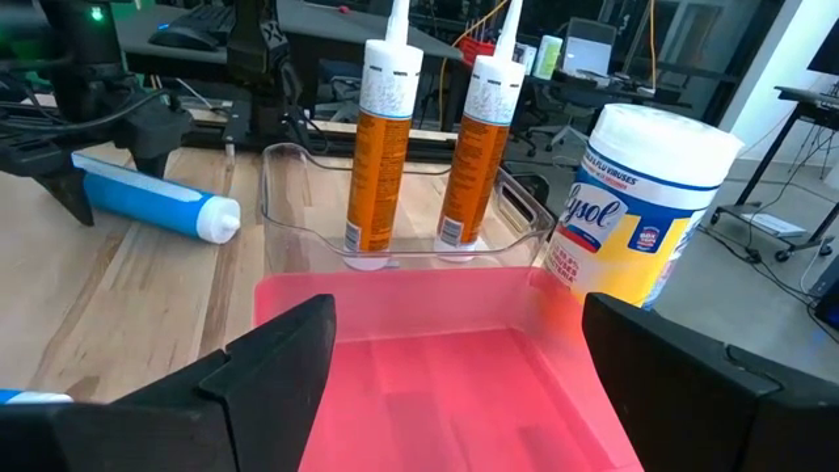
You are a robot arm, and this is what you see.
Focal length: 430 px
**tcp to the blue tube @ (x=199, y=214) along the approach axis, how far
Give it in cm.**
about 29.1 centimetres

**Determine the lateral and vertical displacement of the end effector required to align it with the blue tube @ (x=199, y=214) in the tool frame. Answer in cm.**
22.7 centimetres left; 6.4 centimetres down

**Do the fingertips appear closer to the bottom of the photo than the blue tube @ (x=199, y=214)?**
yes

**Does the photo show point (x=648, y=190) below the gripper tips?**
no

